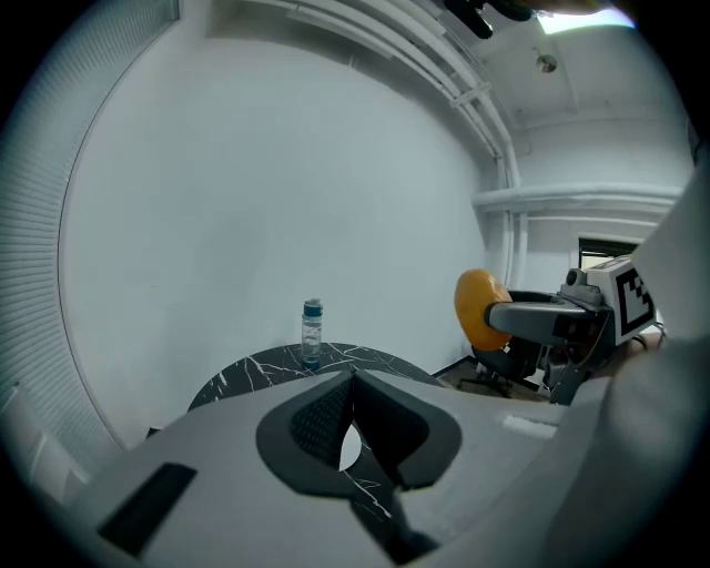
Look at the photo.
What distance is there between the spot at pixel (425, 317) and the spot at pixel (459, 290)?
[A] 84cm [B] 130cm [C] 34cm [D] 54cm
B

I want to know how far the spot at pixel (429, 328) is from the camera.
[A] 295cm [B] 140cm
B

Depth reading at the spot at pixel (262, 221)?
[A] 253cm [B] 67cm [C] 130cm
B

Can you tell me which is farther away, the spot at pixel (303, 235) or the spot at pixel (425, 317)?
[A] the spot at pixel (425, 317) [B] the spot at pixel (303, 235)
A

